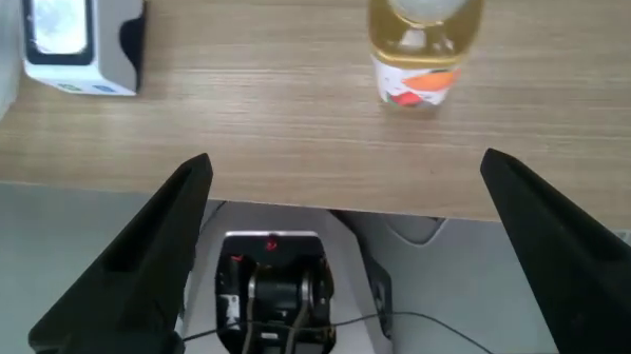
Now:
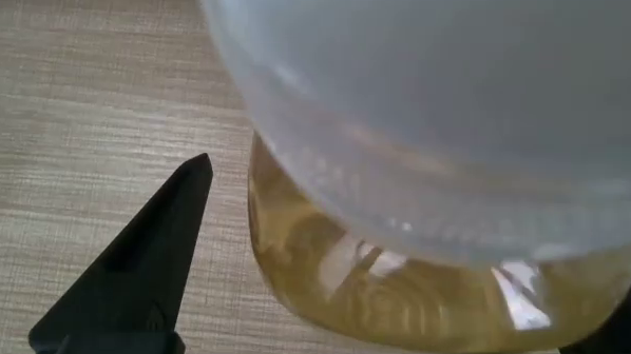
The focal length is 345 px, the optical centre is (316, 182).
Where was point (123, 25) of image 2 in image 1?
out of view
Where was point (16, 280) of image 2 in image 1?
[193, 114]
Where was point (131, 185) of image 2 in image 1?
[244, 57]
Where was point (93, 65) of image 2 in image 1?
out of view
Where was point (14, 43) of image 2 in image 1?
out of view
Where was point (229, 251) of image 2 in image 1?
[304, 87]
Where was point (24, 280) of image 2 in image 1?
[197, 114]
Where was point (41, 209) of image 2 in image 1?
[198, 75]
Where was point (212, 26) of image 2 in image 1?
out of view
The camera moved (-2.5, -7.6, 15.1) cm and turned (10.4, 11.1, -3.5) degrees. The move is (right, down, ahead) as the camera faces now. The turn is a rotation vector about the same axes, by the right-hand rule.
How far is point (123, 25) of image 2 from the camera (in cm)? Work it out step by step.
Same point in image 1: out of view, so can't triangulate
Depth ≈ 23.8 cm
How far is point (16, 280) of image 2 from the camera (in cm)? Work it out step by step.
Same point in image 1: (193, 114)
Lens distortion: small
Without the rotation = (193, 114) rotated by (-10.4, -11.1, 3.5) degrees = (118, 164)
Disparity in y = 164 - 280 = -116 px
Pixels from centre = 164 - 182 = -18 px
Depth = (focal length · move down - pixels from centre · move ahead) / disparity = (345 · (-7.6) - (-18) · 15.1) / (-116) = (-2622 - (-271.8)) / (-116) = -2350.2 / (-116) = 20.3 cm
